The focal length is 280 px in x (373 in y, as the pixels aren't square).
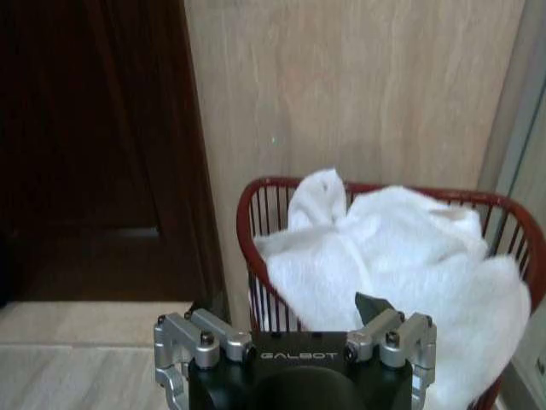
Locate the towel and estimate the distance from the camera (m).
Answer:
(392,248), 0.272 m

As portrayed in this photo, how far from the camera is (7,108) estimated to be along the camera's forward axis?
0.592 m

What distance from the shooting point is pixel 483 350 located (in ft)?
0.737

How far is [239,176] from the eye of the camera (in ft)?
1.670

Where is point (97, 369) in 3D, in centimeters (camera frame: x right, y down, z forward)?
(-44.8, 29.6, 68.9)

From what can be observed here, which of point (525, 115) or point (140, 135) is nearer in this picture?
point (525, 115)

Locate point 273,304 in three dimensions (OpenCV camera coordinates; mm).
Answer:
(-3, 81, 324)

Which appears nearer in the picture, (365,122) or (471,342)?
(471,342)

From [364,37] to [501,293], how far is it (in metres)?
0.309

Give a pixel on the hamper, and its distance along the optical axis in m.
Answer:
[256,192], 0.450 m

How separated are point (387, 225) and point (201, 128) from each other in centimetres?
32.8

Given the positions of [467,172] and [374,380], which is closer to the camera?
[374,380]

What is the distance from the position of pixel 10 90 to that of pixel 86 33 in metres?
0.210

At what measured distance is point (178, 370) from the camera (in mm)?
151

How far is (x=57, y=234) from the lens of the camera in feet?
2.341

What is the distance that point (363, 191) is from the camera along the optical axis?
42.6cm

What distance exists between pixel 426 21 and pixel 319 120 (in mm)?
184

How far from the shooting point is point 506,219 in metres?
0.383

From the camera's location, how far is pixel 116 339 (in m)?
0.736
